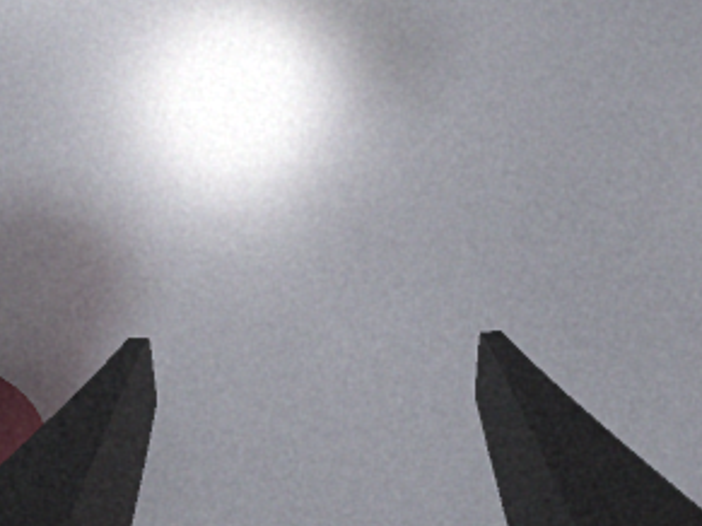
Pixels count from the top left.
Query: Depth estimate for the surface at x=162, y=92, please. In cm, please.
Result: 16.2
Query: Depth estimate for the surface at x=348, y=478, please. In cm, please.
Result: 23.4
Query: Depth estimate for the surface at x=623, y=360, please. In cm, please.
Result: 21.5
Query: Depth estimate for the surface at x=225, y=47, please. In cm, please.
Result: 15.7
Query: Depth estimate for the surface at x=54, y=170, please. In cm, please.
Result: 17.1
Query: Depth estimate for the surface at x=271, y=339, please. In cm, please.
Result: 20.4
